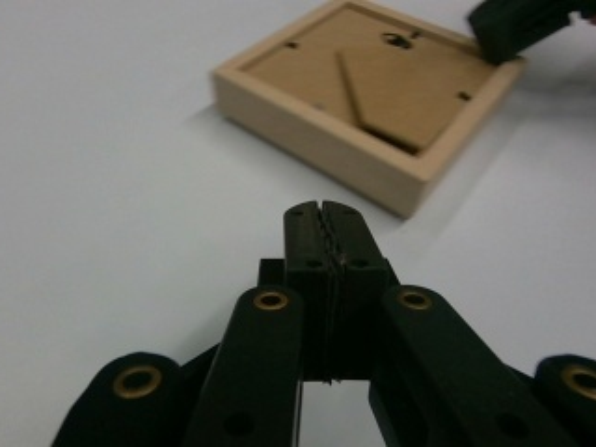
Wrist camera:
Please report the distance between the lens and pixel (477, 28).
(A) 30.8 cm (B) 21.7 cm (C) 15.3 cm (D) 43.7 cm
B
How much distance separates the camera from pixel (170, 205)?
(A) 33.0 cm (B) 18.7 cm
B
Pixel (88, 377) farther than pixel (349, 256) by?
(A) 3.2 cm (B) 1.7 cm (C) 5.9 cm (D) 11.0 cm
C
distance from pixel (477, 28) to pixel (30, 67)?
(A) 45.0 cm (B) 27.0 cm
B
Looking at this photo, what's the depth of pixel (503, 129)?
(A) 6.8 cm (B) 3.6 cm (C) 23.3 cm (D) 12.6 cm
C
